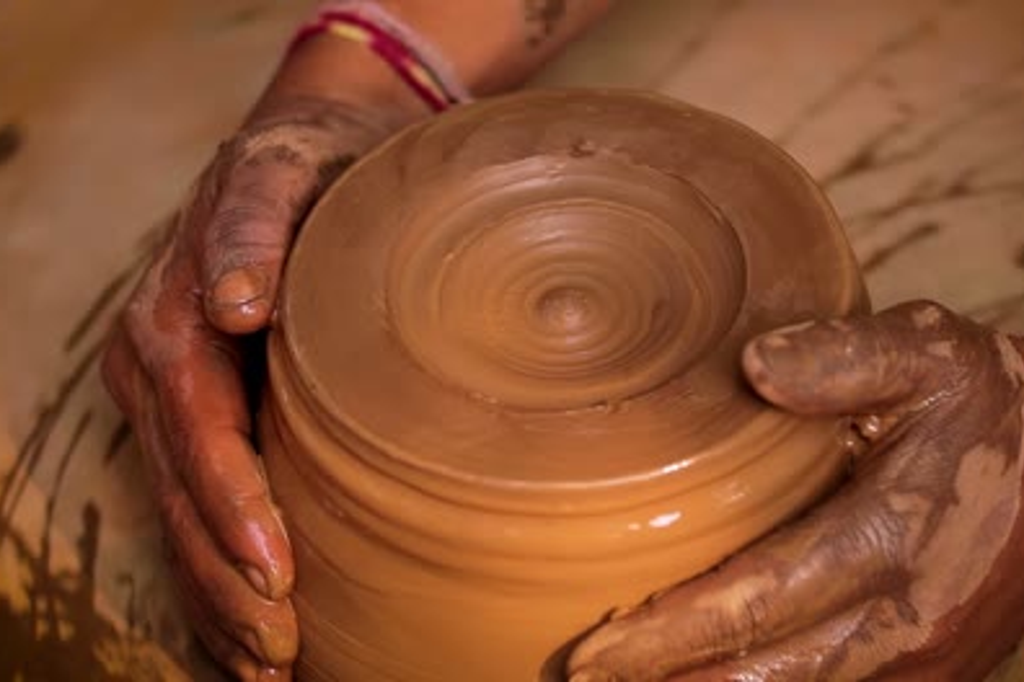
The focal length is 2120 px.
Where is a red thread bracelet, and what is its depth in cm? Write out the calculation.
Pixel: (389, 55)
Endpoints: (316, 16), (466, 99)
Size in pixels = sqrt((466 - 316)^2 + (99 - 16)^2) = 171 px
Real size ≈ 6.1 cm
Depth = focal length * real size / size in pixels = 2120 * 6.1 / 171 = 75.6 cm
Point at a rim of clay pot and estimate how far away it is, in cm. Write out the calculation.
Pixel: (523, 419)
Endpoints: (275, 331), (849, 249)
Size in pixels = sqrt((849 - 275)^2 + (331 - 249)^2) = 580 px
Real size ≈ 16.3 cm
Depth = focal length * real size / size in pixels = 2120 * 16.3 / 580 = 59.6 cm
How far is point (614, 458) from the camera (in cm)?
55.6
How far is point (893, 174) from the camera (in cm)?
76.8
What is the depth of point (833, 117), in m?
0.790
